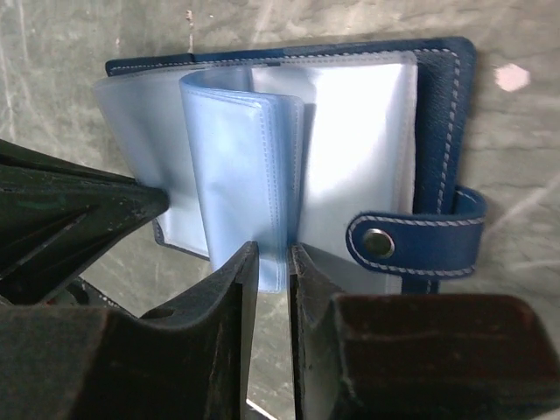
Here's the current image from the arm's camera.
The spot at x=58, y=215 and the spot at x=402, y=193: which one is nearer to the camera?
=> The spot at x=402, y=193.
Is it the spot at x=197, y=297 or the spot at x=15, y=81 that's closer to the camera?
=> The spot at x=197, y=297.
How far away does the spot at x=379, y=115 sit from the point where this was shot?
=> 0.103 m.
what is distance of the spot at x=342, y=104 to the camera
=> 0.109 m.
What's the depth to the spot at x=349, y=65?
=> 0.104 m.
